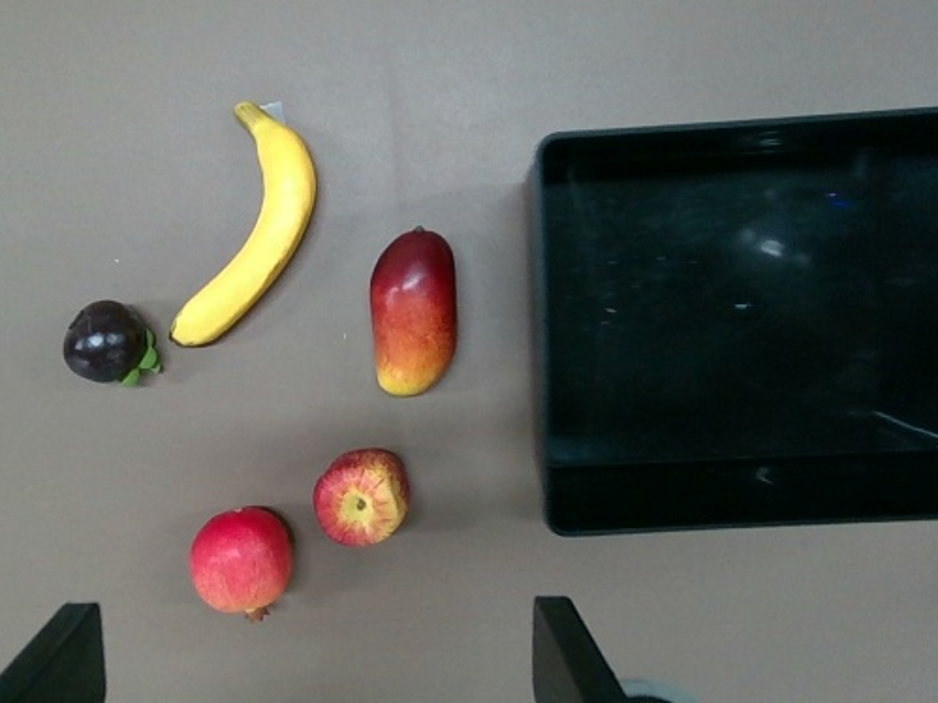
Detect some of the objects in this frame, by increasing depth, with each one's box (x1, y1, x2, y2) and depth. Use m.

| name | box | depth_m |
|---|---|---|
| red mango | [370, 227, 457, 397] | 0.509 |
| red yellow apple | [314, 447, 410, 547] | 0.525 |
| yellow banana | [169, 102, 316, 346] | 0.529 |
| red pomegranate | [190, 506, 293, 622] | 0.538 |

